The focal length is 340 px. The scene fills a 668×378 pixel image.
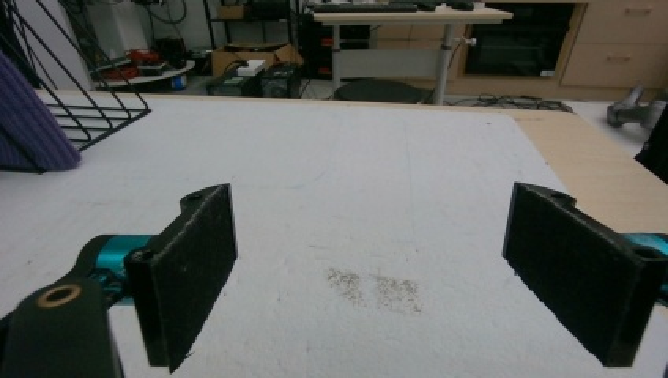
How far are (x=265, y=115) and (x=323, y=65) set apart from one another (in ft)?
8.72

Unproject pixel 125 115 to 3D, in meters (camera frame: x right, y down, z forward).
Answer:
(-0.254, -0.088, 0.414)

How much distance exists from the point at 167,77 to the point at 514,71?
2616mm

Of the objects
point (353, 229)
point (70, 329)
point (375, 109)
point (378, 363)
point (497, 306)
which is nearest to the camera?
point (70, 329)

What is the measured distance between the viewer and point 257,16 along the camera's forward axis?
2.85 meters

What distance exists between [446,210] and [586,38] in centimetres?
272.6

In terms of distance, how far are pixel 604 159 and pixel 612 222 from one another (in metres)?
0.12

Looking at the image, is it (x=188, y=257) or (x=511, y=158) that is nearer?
(x=188, y=257)

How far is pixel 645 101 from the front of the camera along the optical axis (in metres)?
2.25

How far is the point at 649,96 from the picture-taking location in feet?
7.46

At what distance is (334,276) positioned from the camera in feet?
0.65

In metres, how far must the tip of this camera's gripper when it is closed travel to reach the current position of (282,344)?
0.09

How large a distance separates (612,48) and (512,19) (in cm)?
67.3

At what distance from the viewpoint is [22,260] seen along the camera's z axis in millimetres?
209

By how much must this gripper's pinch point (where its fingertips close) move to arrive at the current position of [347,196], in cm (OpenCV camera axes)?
(0.1, 0.0, 15.4)

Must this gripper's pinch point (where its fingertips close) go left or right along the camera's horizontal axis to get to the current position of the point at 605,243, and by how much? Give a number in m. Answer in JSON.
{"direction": "right", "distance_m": 0.047}

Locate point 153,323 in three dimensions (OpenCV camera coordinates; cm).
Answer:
(-3.5, 2.6, 6.6)

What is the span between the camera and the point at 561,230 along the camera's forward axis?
0.08 metres

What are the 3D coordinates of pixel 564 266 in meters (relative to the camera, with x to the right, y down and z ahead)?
(0.055, 0.019, 0.082)

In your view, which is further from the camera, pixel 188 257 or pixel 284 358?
pixel 284 358

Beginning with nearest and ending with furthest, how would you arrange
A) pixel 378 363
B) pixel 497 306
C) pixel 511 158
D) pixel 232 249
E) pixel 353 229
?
pixel 232 249, pixel 378 363, pixel 497 306, pixel 353 229, pixel 511 158

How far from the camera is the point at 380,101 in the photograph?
115.2 cm

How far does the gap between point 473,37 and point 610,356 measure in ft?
8.83

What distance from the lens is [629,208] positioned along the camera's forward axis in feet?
0.92

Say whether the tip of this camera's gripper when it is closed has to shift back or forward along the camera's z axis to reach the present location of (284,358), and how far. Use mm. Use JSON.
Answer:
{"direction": "forward", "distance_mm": 43}

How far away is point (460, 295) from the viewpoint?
18.4 centimetres
